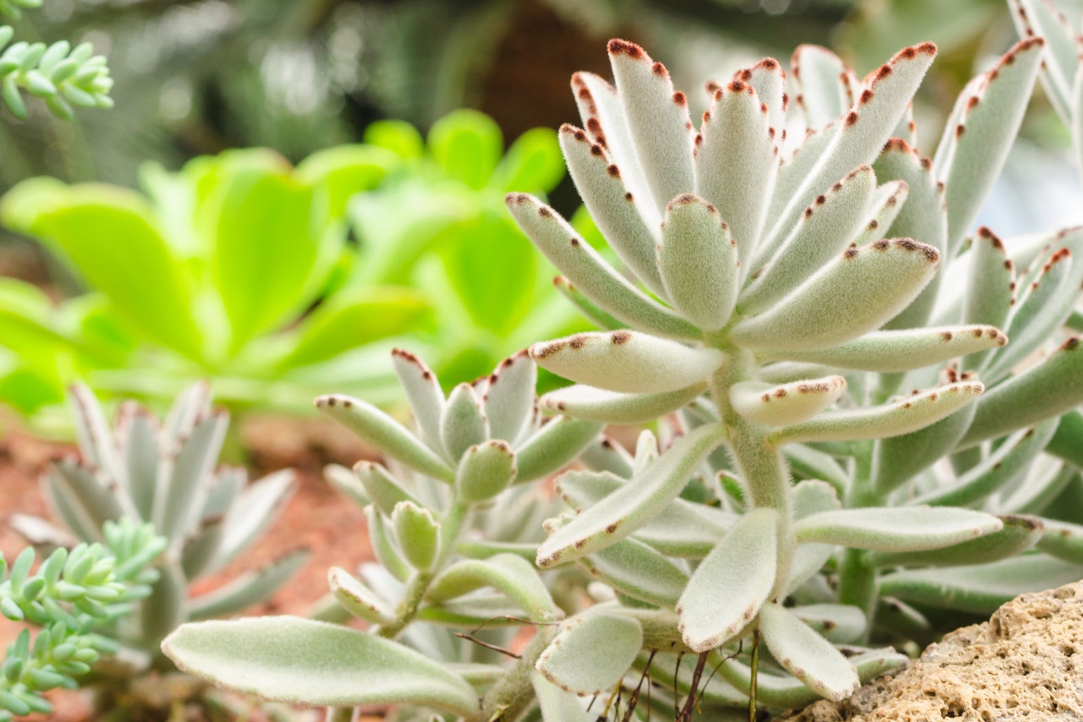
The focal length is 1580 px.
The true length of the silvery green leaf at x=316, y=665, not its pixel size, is 60 mm.
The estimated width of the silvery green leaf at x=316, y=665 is 16 mm.
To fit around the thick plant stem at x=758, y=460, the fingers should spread 8 mm.
